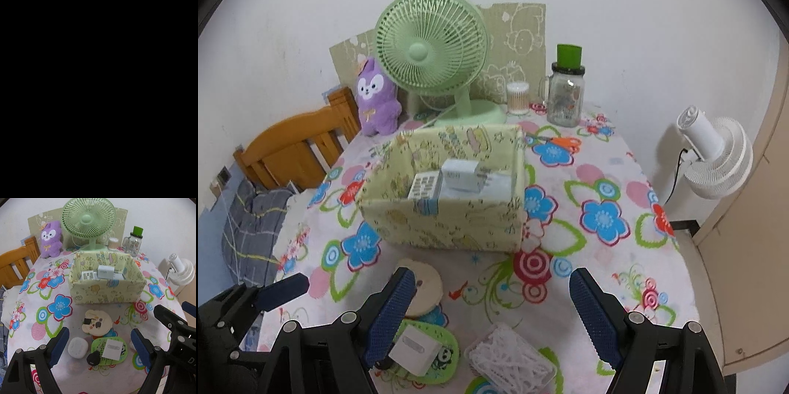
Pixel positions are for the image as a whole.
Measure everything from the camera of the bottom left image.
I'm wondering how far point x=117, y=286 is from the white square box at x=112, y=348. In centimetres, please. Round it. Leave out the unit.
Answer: 14
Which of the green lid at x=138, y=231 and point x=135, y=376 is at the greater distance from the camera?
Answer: green lid at x=138, y=231
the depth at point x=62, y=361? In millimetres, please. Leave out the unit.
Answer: 176
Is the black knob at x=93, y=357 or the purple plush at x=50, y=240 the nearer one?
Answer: black knob
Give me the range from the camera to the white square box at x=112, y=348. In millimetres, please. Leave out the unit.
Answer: 176
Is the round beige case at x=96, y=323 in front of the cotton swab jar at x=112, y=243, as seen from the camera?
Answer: Yep.
